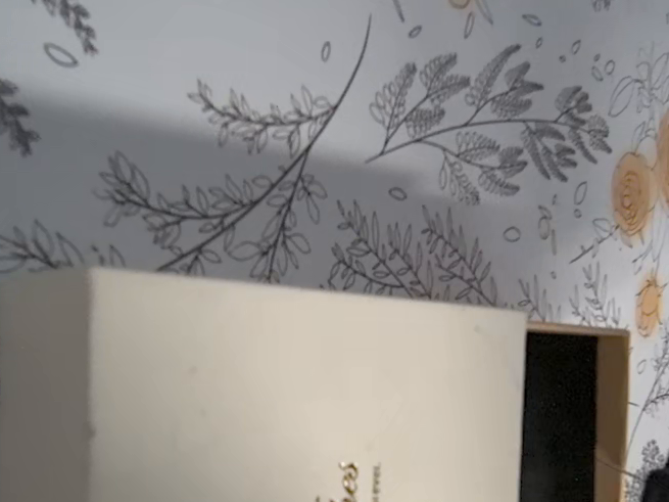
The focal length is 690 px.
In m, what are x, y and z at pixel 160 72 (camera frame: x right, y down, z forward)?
(-0.031, -0.028, 0.129)

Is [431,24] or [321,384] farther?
[431,24]

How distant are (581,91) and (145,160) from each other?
155 mm

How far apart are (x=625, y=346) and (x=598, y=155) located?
0.076m

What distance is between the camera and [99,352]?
8.0 cm

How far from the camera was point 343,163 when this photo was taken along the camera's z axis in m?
0.159

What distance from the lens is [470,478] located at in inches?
4.86

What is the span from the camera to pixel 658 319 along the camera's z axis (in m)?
0.265

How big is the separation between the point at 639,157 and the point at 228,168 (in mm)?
176

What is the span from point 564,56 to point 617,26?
0.036 meters

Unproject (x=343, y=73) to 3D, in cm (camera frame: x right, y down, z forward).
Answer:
(0.2, -3.5, 16.0)

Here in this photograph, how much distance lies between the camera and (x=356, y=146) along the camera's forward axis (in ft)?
0.529

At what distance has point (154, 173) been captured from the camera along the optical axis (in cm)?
12.7

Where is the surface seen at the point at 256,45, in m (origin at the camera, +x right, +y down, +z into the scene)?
(-0.016, -0.036, 0.144)

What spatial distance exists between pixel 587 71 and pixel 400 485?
0.165 m

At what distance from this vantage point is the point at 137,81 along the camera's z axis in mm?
126

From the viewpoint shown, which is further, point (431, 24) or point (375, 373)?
point (431, 24)

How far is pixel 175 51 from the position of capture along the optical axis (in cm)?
13.2

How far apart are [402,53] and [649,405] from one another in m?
0.166

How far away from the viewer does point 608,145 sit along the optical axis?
241mm

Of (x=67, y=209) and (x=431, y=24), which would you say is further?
(x=431, y=24)
